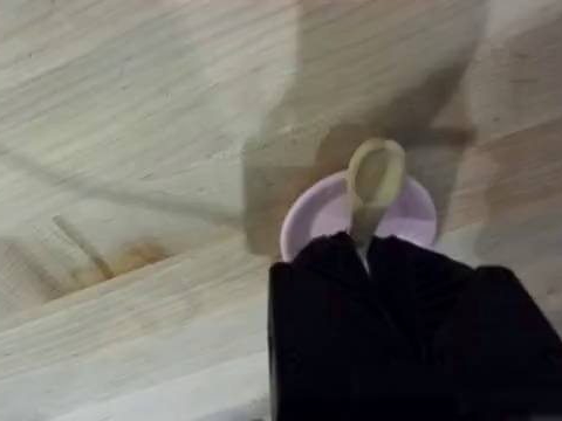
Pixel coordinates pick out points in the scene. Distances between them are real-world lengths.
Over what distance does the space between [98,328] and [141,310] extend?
29mm

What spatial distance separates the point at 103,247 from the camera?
0.715 ft

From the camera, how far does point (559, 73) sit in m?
0.20

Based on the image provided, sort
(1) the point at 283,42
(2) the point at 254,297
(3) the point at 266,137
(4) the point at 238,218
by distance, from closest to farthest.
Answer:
(1) the point at 283,42, (3) the point at 266,137, (4) the point at 238,218, (2) the point at 254,297

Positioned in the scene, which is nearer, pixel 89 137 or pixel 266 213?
pixel 89 137

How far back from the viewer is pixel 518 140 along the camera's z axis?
21.5 cm

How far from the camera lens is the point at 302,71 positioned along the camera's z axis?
184 mm

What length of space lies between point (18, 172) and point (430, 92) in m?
0.19

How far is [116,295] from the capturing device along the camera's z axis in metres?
0.23

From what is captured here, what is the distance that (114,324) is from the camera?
0.25m

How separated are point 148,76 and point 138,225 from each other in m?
0.07

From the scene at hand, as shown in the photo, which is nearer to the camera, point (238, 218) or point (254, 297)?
point (238, 218)

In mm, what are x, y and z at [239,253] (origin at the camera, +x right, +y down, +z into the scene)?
(-23, 23, 230)

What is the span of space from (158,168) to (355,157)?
0.298 ft

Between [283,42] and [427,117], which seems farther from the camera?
[427,117]

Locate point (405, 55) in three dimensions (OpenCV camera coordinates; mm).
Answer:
(53, -67, 186)

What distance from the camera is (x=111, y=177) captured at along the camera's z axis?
7.81 inches

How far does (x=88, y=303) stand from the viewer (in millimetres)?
236

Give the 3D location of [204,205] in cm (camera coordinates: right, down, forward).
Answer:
(-3.8, -0.3, 21.2)

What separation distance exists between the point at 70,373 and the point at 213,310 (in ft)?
0.34

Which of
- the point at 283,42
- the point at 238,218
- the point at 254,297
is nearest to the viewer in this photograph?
the point at 283,42

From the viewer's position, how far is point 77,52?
169 millimetres

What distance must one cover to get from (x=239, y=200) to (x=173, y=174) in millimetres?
35
